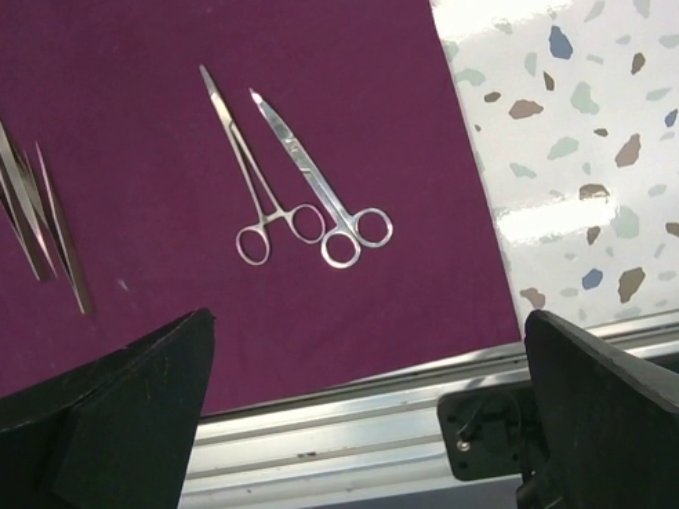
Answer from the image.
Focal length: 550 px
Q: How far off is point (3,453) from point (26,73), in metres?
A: Approximately 0.405 metres
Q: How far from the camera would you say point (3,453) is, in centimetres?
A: Approximately 6.8 centimetres
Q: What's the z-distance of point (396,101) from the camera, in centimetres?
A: Approximately 35.6 centimetres
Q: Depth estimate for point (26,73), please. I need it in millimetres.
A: Approximately 397 millimetres
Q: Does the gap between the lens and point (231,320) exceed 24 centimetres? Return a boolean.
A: True
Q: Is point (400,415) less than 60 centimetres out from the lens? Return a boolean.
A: True
